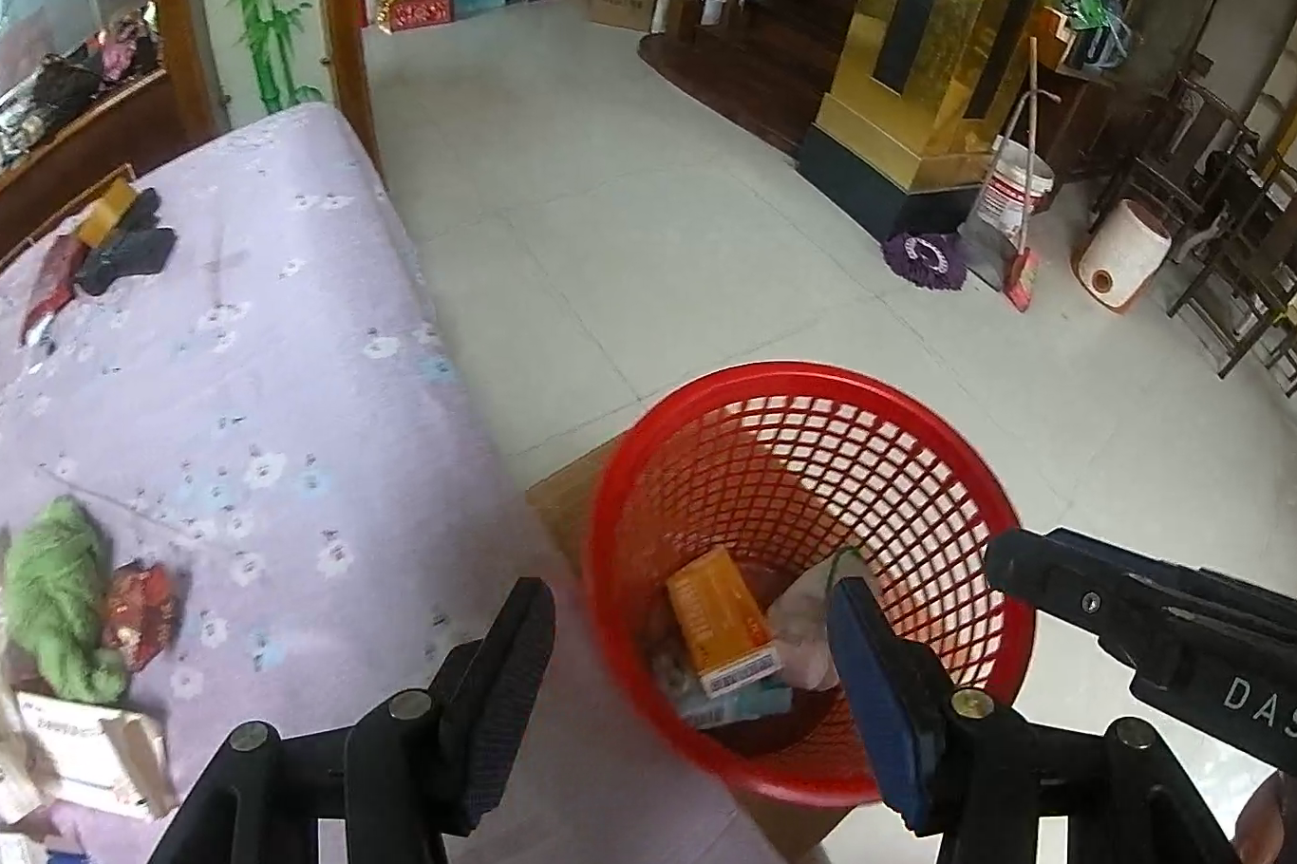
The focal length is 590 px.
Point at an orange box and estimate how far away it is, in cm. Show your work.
Position in the image: (721, 618)
Endpoints: (682, 637), (758, 605)
Span in pixels = √((758 − 682)² + (637 − 605)²) = 82 px
Actual span ≈ 4.9 cm
Distance = focal length × actual span / span in pixels = 590 × 4.9 / 82 = 35.3 cm
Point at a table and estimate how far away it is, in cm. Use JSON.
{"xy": [251, 414], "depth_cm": 26.3}
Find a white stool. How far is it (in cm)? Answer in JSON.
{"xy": [1124, 267], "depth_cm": 173.6}
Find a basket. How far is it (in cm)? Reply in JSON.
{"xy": [792, 385], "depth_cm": 29.4}
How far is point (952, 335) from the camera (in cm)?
156.9
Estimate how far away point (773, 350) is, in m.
1.418
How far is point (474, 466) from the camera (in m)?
0.264
